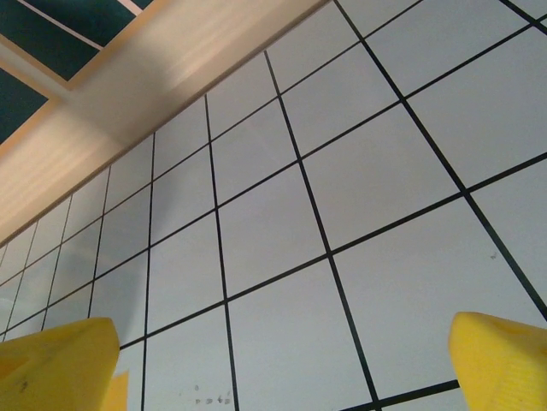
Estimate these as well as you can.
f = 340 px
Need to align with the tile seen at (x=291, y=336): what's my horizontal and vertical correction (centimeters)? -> 1.1 right, then 11.6 down
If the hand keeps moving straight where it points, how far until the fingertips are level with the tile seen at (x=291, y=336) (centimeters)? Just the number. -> 10.7
